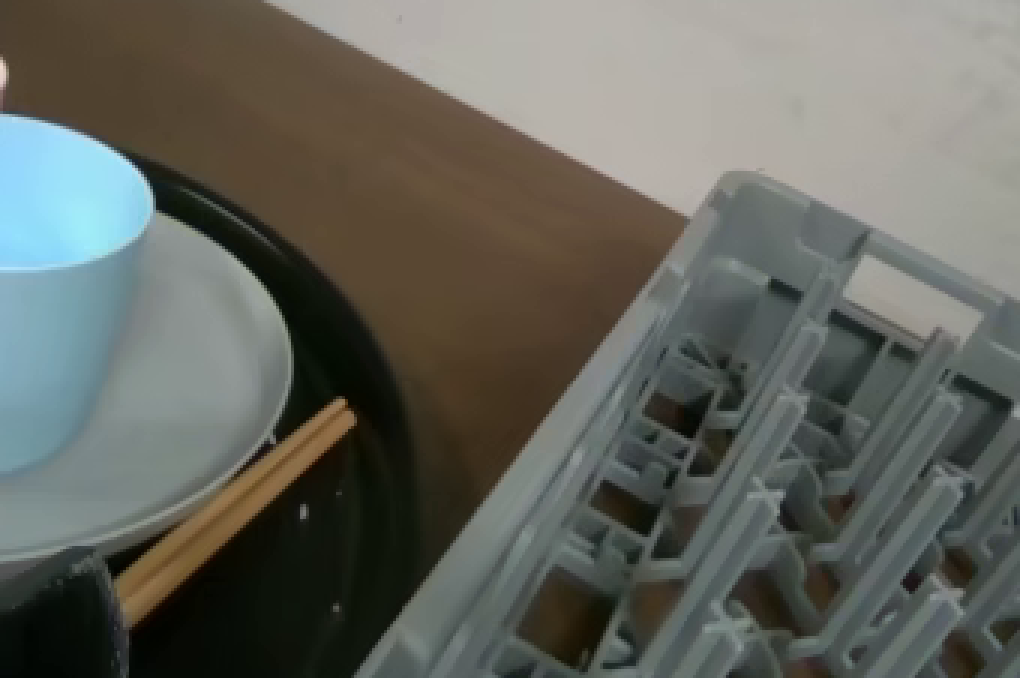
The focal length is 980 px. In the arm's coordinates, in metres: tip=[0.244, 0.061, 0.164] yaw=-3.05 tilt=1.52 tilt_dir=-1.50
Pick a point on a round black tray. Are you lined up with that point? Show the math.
Round black tray: pixel (250, 649)
Where the gripper would land if lowered straight down: below the picture
Error right in the picture ≈ -0.033 m
Error up in the picture ≈ 0.119 m
Picture right, in the arm's axes = (cos(yaw), sin(yaw)) = (cos(-3.05), sin(-3.05)) = (-0.996, -0.091)
Picture up, in the arm's axes = (-sin(yaw), cos(yaw)) = (0.091, -0.996)
Move = error right × picture right + error up × picture up = -0.033 × (-0.996, -0.091) + 0.119 × (0.091, -0.996) = (0.044, -0.116) m
Target = tip + move = (0.244, 0.061) + (0.044, -0.116) = (0.288, -0.055) m
Distance to move = √(0.044² + (-0.116)²) = 0.124 m
Lined up (within 0.02 m)? 0.124 ≥ 0.02, so no
